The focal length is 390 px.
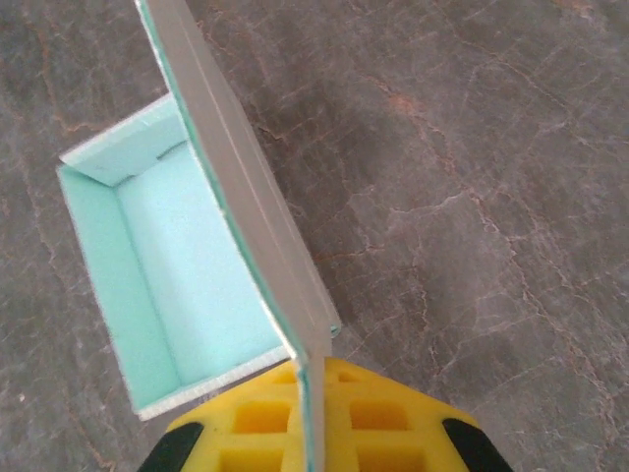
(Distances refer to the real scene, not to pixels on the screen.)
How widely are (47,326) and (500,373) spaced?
282 mm

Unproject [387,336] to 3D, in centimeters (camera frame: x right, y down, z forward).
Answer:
(3.7, 5.5, 20.5)

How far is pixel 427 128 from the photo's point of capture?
0.215 metres

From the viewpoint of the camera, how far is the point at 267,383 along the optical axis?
0.255 ft

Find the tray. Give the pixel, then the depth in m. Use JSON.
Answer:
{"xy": [182, 260], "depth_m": 0.232}

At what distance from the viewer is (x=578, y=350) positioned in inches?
7.21

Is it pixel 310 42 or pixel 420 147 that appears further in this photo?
pixel 310 42

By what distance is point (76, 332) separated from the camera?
0.251m

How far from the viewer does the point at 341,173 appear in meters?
0.223

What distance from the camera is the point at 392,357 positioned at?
0.665ft

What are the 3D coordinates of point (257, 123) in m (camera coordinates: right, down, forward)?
(-0.038, -0.068, 0.240)

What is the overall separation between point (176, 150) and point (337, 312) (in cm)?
14.3

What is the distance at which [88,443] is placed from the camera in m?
0.238

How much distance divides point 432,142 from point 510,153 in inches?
1.60

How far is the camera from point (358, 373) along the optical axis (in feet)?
0.270

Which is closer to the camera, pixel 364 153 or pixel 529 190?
pixel 529 190

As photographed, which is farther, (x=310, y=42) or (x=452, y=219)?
(x=310, y=42)

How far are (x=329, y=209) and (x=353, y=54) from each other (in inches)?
3.78
